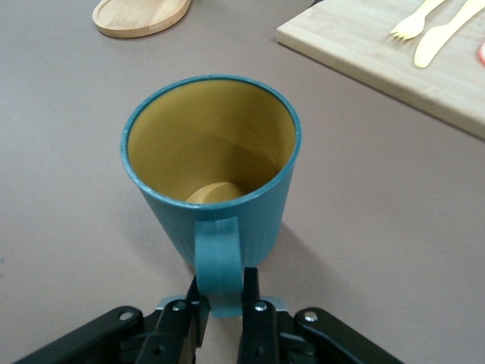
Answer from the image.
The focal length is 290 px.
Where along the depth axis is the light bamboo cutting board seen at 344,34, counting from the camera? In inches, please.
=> Approximately 12.9 inches
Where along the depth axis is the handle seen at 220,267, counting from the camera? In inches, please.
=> Approximately 4.5 inches
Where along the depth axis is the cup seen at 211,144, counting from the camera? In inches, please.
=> Approximately 7.5 inches
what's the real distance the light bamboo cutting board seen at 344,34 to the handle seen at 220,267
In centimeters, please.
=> Approximately 31.8 centimeters
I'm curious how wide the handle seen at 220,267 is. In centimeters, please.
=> Approximately 1.8 centimeters
